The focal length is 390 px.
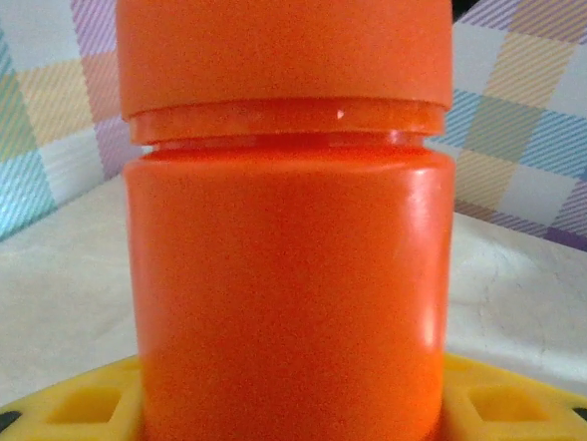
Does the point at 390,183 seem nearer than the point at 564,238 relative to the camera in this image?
Yes

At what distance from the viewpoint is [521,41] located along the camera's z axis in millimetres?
538

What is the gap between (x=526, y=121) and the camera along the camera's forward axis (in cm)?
58.2

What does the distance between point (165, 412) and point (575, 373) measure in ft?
1.510

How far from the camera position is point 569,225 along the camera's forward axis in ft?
2.062

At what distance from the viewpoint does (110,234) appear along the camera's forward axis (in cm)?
47.1

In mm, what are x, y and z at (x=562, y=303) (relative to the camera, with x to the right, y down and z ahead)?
(325, 101, 469)

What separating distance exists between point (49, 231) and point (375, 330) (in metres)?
0.509

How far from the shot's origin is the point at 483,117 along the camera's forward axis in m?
0.601

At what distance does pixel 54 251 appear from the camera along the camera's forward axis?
43.7 cm

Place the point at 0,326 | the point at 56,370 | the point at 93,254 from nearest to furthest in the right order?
the point at 56,370
the point at 0,326
the point at 93,254

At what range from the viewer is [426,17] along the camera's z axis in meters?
0.053

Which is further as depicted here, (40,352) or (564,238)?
(564,238)

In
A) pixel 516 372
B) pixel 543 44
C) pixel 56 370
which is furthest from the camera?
pixel 543 44

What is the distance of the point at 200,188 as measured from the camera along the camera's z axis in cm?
5.0

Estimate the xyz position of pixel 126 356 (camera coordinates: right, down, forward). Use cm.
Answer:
(-14.8, 12.0, 34.3)

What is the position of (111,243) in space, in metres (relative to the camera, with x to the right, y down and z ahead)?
(-0.216, 0.028, 0.460)

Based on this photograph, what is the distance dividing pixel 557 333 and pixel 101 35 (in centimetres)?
65.8

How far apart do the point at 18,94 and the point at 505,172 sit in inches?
26.72

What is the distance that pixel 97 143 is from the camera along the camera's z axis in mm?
550

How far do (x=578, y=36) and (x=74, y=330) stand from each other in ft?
2.263

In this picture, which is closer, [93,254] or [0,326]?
[0,326]

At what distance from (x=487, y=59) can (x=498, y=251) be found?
277 millimetres
